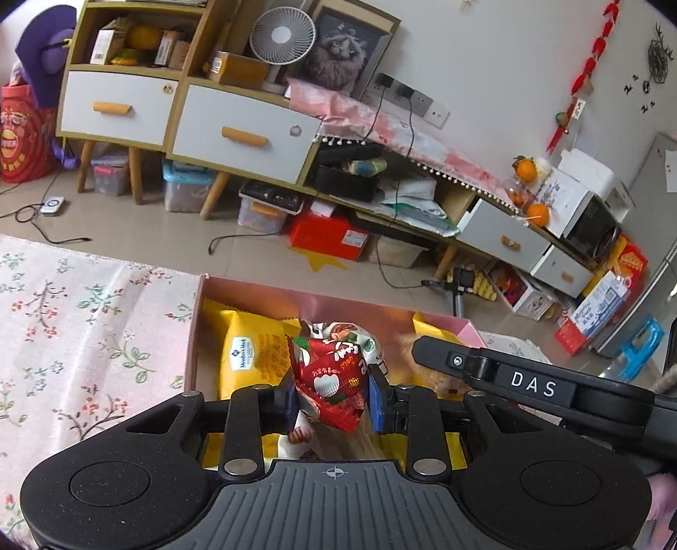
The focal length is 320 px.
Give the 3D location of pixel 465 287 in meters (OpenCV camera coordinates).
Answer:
(0.424, 0.039, 1.019)

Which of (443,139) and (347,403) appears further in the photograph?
(443,139)

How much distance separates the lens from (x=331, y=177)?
86.7 cm

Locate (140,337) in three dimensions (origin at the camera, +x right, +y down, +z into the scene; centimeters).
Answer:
(-13.8, 4.2, 19.2)

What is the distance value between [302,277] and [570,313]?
1405 mm

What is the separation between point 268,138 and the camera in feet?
2.544

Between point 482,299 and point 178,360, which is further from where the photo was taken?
point 482,299

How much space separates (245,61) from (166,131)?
0.272 metres

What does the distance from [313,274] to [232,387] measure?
2.577ft

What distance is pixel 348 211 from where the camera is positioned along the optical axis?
989 mm

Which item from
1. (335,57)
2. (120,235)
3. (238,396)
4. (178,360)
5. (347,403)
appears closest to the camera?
(238,396)

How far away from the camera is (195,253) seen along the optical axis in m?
0.792

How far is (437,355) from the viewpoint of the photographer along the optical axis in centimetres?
15.4

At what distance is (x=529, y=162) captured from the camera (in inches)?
44.60

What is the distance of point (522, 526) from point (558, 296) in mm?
1713

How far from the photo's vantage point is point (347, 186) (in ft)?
2.928

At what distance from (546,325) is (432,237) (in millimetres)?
943

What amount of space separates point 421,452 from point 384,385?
44 millimetres

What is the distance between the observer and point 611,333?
4.464 feet

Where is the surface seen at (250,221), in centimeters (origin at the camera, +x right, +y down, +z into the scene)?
(-26.9, -16.5, 95.4)

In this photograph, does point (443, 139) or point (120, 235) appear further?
point (443, 139)

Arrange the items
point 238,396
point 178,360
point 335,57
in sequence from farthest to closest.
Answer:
1. point 335,57
2. point 178,360
3. point 238,396

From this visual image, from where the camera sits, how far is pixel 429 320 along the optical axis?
0.925ft
